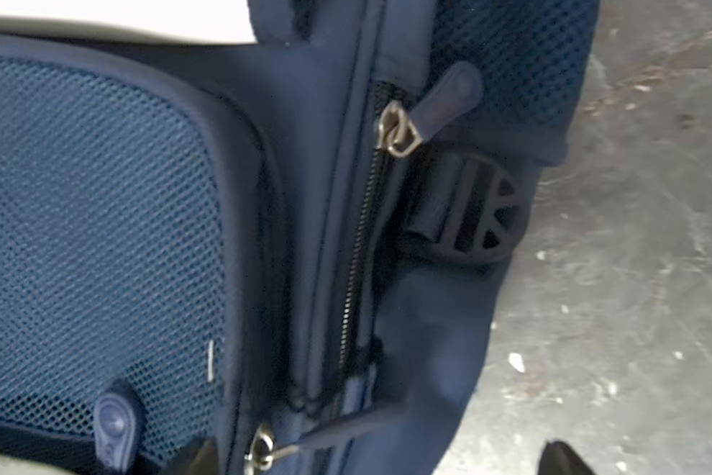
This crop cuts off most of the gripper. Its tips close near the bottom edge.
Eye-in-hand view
Prompt: Say how the jaws should travel, in their own frame, to arrive at the bag seen at (157,28).
Response: left 2 in, up 2 in, forward 3 in

